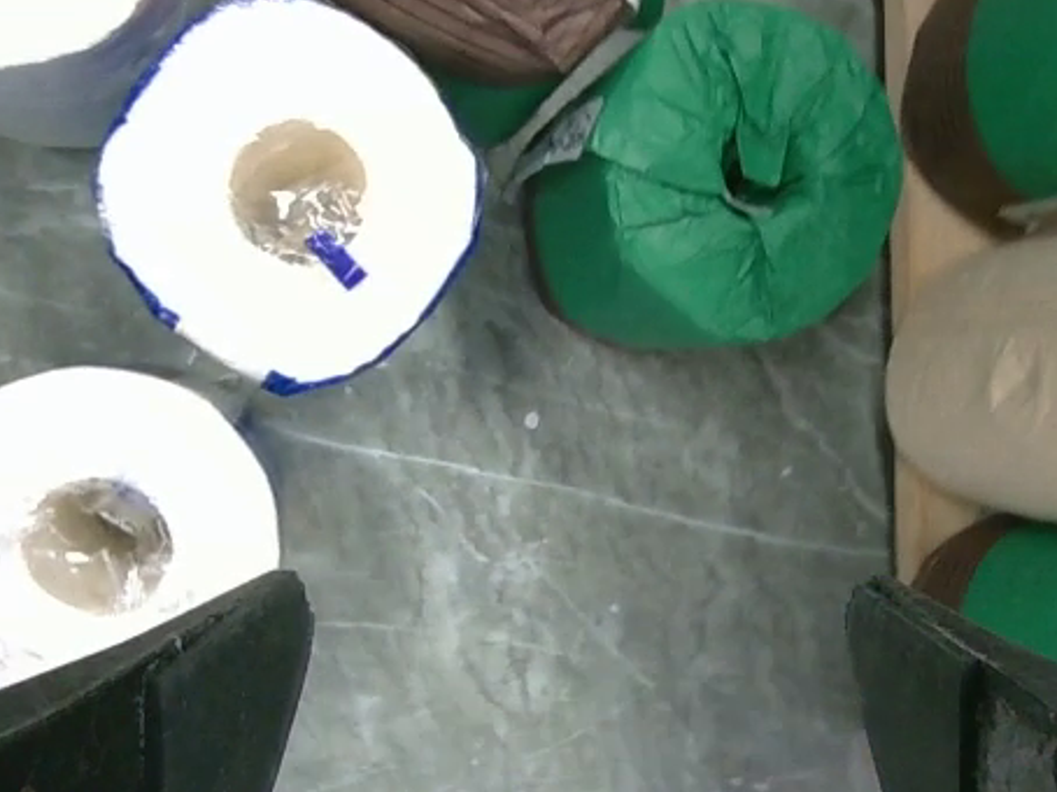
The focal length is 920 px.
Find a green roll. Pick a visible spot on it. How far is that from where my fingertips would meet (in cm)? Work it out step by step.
Where the fingertips would meet: at (594, 584), depth ~ 14.9 cm
Green roll: at (713, 196), depth ~ 30.1 cm
Forward = object depth - fingertip depth = 30.1 - 14.9 = 15.2 cm
Right of the fingertips ~ 3.6 cm
Down from the fingertips ~ -11.0 cm
Distance = sqrt(forward**2 + right**2 + down**2) = sqrt(15.2**2 + 3.6**2 + (-11.0)**2) = 19.1 cm
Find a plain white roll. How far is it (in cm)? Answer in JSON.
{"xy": [24, 26], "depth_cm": 24.7}
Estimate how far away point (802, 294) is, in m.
0.316
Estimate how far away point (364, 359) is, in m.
0.277
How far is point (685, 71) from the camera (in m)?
0.291
